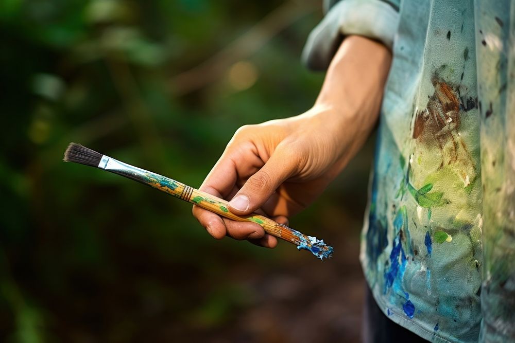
- the paintbrush near column 192, row 196 overall length: 215 millimetres
- estimated depth of the paintbrush near column 192, row 196: 553 millimetres
